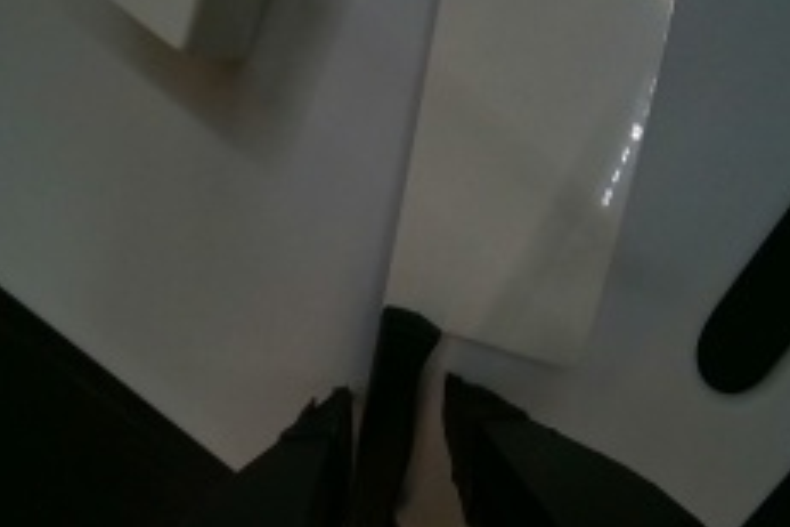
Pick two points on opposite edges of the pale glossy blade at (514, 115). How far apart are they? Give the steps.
Physical span ~ 5.4 cm
Opposite edges: (425, 97), (637, 140)
Span in the image = sqrt((637 - 425)**2 + (140 - 97)**2) = 216 px
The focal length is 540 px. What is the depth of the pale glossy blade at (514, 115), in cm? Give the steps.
Depth = focal length * physical span / span in the image = 540 * 5.4 / 216 = 13.5 cm
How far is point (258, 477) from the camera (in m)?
0.10
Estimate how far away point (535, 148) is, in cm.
13.8
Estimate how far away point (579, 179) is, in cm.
13.9
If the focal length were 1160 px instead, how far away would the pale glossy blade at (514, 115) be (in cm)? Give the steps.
Depth = focal length * physical span / span in the image = 1160 * 5.4 / 216 = 29.0 cm
